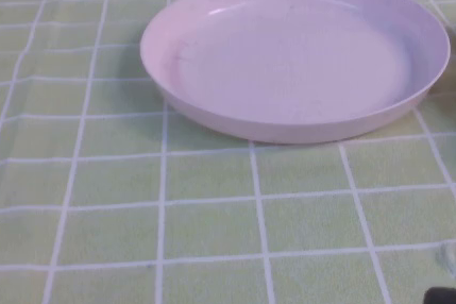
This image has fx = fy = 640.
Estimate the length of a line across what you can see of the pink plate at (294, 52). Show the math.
Real size ~ 18.2 cm
Edges: (140, 58), (449, 58)
Apparent size = 449 - 140 = 309 px
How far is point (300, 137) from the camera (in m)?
0.341
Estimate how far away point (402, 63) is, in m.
0.402
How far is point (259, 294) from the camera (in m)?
0.274
